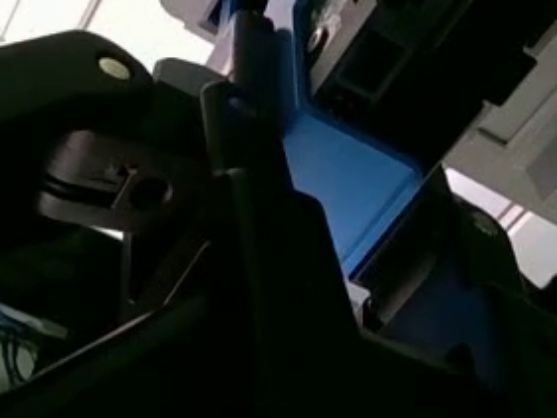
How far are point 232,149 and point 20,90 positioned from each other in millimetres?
28

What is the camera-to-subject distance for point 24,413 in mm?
67

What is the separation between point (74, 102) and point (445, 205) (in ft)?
0.20

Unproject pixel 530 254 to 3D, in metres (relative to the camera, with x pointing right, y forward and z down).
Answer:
(0.102, 0.325, 0.018)

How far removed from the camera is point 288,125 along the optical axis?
0.12 metres

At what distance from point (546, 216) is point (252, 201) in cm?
23.7

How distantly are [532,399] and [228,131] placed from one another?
52 mm

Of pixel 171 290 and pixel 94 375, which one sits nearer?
pixel 94 375

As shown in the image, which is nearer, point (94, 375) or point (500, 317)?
point (94, 375)

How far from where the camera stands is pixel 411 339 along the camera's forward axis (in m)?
0.12

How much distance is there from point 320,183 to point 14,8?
0.18 metres

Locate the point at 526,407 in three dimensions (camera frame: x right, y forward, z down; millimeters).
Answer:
(26, 85, 21)

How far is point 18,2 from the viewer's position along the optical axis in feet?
0.86

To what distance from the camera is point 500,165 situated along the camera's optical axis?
0.29m

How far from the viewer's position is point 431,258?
0.405ft

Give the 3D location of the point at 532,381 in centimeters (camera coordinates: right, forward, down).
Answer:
(2.8, 8.9, 1.9)

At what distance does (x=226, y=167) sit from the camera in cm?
10.0

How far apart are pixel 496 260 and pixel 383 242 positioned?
0.072 ft

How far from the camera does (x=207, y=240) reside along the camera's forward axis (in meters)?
0.10

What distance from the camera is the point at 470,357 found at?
3.93 inches
